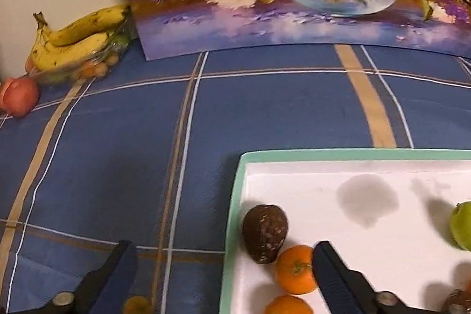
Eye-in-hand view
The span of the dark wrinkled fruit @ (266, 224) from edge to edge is 3.2 centimeters.
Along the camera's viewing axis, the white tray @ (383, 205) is 20.5 centimeters out.
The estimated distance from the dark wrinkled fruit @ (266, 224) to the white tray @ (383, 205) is 11.1 centimeters.
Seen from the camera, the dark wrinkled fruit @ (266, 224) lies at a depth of 18.8 centimeters.
